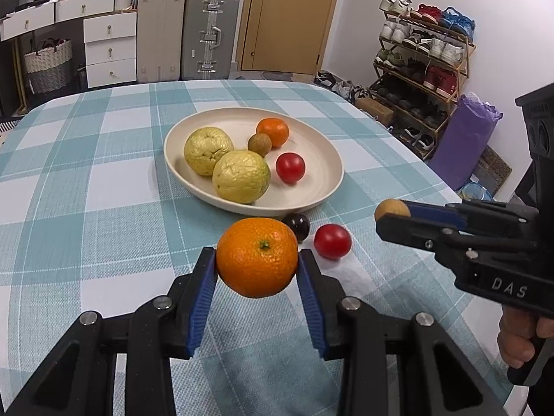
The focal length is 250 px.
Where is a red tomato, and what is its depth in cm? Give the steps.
Pixel: (332, 241)
Endpoints: (327, 259), (338, 224)
Apparent span = sqrt((338 - 327)**2 + (259 - 224)**2) = 37 px
True span ~ 3.2 cm
Depth = focal length * true span / apparent span = 250 * 3.2 / 37 = 21.6 cm
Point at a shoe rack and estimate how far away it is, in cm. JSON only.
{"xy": [424, 54], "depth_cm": 125.5}
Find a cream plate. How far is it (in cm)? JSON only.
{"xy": [325, 162], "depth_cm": 32.5}
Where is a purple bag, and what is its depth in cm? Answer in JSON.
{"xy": [463, 137], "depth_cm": 118.6}
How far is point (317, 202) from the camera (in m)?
0.24
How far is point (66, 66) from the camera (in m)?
1.28
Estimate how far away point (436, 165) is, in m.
1.43
